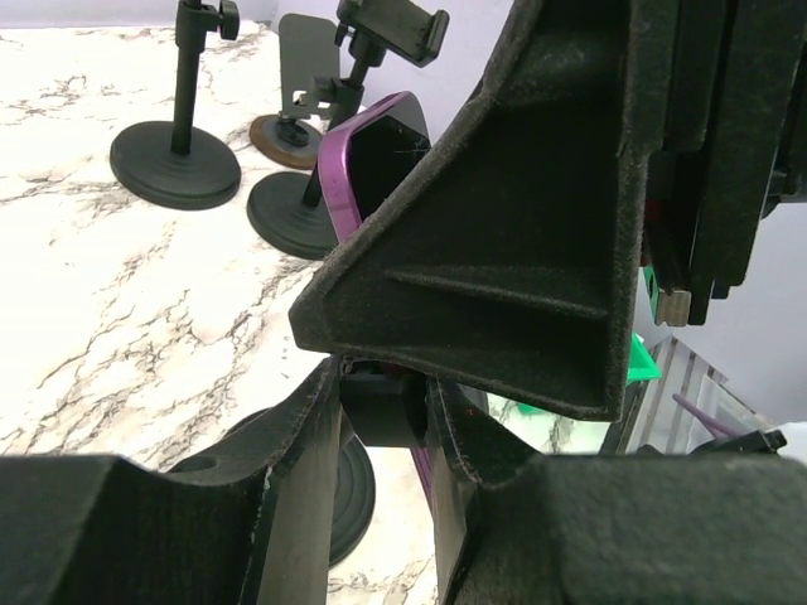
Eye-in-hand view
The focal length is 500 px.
Q1. Which is closer to your fingertips, the phone @ (368, 143) or the stand @ (376, 410)?
A1. Of the phone @ (368, 143) and the stand @ (376, 410), the one closer to the gripper's fingertips is the stand.

